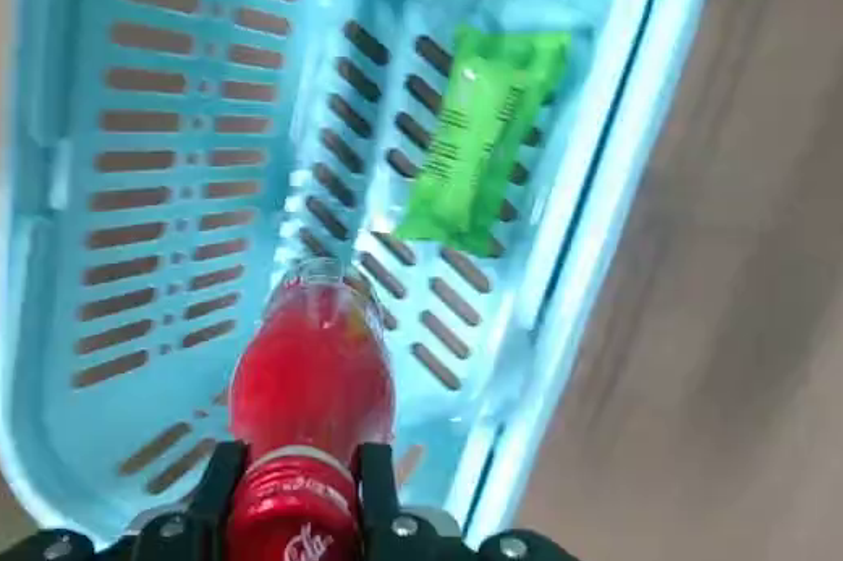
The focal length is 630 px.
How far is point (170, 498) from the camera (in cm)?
30.4
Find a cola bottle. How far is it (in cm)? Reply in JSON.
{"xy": [308, 398], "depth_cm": 15.8}
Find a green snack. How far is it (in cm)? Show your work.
Location: (476, 138)
Edge pixels: (448, 246), (515, 33)
Span in the image = √((515 - 448)² + (246 - 33)²) = 223 px
Physical span ≈ 11.4 cm
Depth = focal length · physical span / span in the image = 630 · 11.4 / 223 = 32.2 cm
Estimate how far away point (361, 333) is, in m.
0.192
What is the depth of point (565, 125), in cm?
32.4
